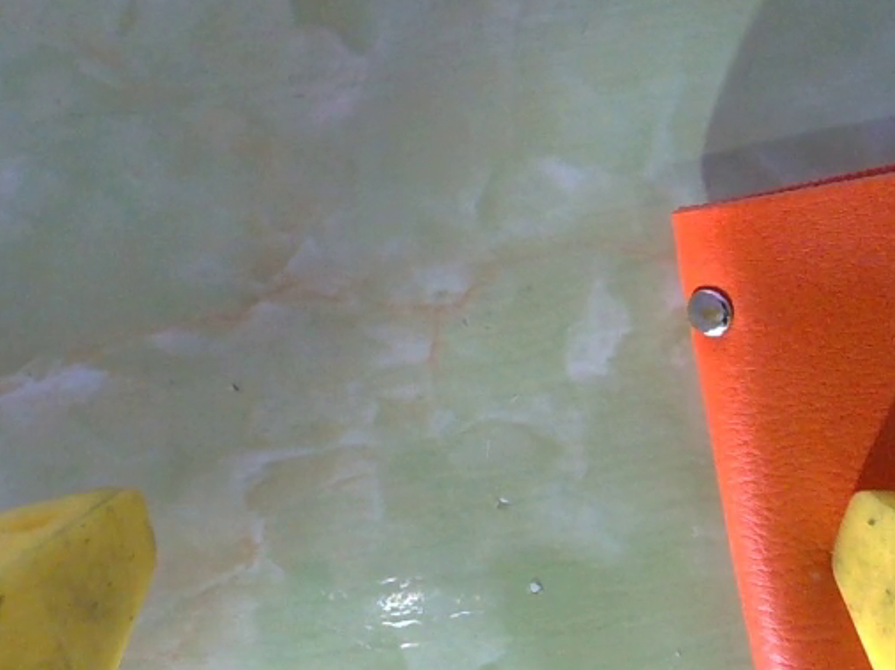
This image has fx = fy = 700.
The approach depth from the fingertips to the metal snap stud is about 9 millimetres.
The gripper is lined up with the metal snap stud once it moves 28 millimetres right and 23 millimetres up.
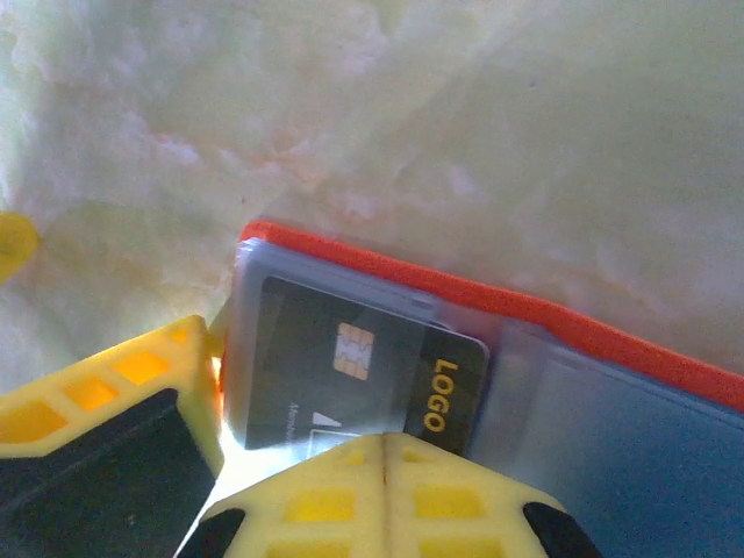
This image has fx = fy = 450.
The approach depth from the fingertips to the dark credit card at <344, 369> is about 13 millimetres.
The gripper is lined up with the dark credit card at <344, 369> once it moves 8 millimetres left and 13 millimetres up.
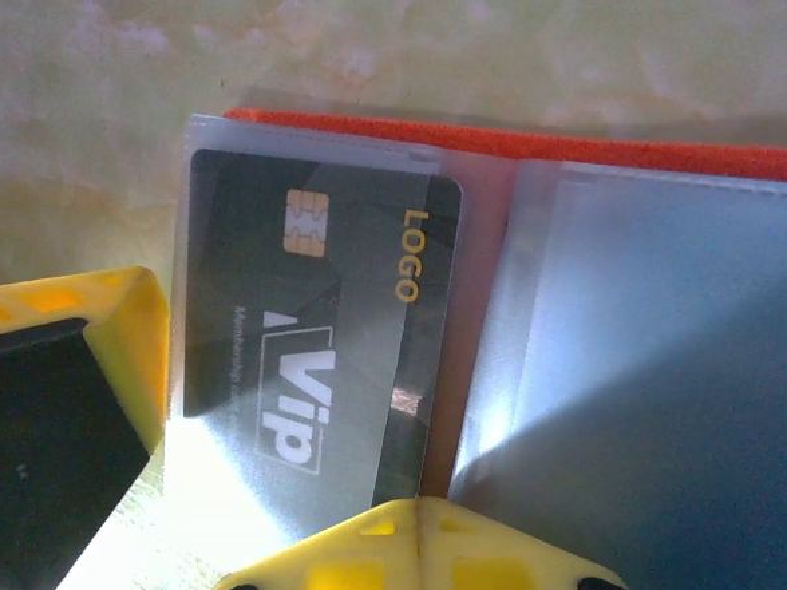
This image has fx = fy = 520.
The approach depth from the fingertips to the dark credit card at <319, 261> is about 21 millimetres.
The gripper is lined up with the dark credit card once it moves 18 millimetres left and 42 millimetres up.
